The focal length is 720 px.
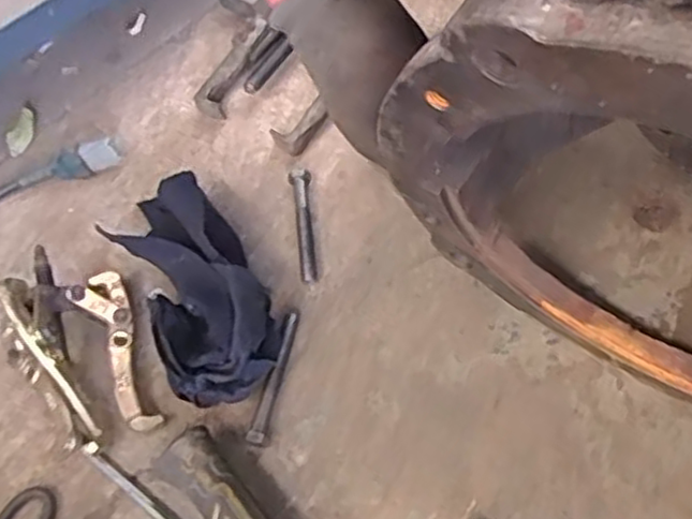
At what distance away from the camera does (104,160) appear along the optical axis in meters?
0.605

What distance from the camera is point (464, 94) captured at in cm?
28.0

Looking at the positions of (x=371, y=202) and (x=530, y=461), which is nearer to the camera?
(x=530, y=461)

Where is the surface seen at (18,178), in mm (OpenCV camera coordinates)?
(-263, -65, 622)

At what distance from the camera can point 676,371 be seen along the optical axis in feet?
1.443

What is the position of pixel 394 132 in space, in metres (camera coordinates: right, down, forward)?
(0.024, -0.061, 0.351)

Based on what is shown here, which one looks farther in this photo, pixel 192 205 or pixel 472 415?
pixel 192 205

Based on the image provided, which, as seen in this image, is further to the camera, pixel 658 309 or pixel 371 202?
pixel 371 202

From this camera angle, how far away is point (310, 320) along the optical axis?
1.759 feet

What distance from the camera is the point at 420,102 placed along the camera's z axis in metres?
0.306

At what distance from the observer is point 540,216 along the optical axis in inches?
21.44

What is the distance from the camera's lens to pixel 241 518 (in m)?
0.446

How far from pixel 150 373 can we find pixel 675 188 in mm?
419

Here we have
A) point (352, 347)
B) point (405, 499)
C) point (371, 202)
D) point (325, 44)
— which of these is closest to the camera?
point (325, 44)

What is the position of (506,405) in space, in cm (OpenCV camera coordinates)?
(11.1, 10.0, 48.4)

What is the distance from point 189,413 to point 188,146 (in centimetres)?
23.1

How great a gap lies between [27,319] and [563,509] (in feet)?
1.209

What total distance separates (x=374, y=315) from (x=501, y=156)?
6.81 inches

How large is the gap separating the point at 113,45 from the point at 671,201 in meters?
0.509

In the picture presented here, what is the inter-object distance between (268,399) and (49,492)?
0.153 meters

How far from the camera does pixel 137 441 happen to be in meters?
0.504

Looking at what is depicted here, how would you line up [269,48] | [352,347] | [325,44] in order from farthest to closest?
[269,48], [352,347], [325,44]

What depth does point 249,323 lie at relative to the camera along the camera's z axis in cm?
48.5
